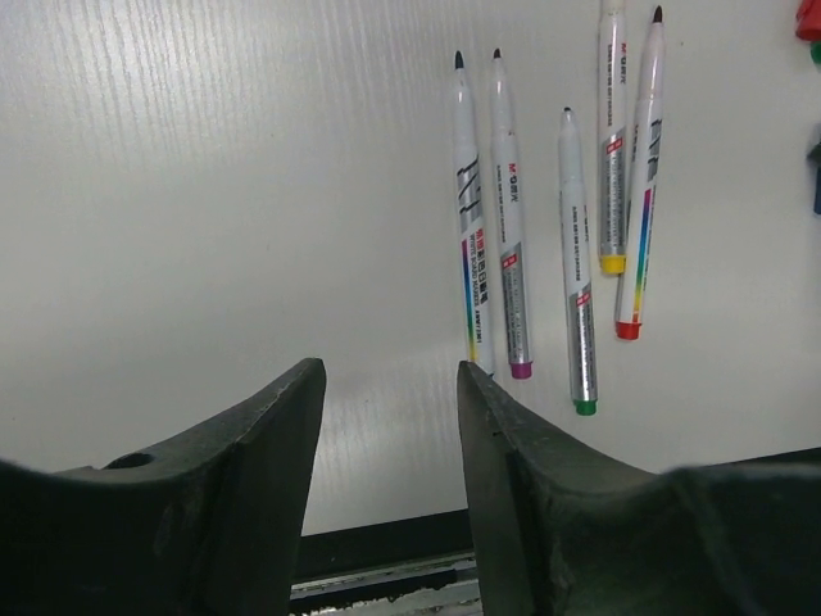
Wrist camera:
Q: To set a cup down right next to the red cap at pixel (625,330), which side of the image should it go on, left or right? Answer in JSON.
A: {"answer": "right"}
Q: Would the test x > width / 2 evaluate to true for the green cap at pixel (585,407)? Answer in JSON.
A: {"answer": "yes"}
Q: Which half of the photo, left or right, would you crop off to get rid of the red cap at pixel (625,330)? Answer in JSON.
A: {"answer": "right"}
Q: Does the green cap at pixel (585,407) fall inside the right half of the frame? Answer in JSON.
A: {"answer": "yes"}
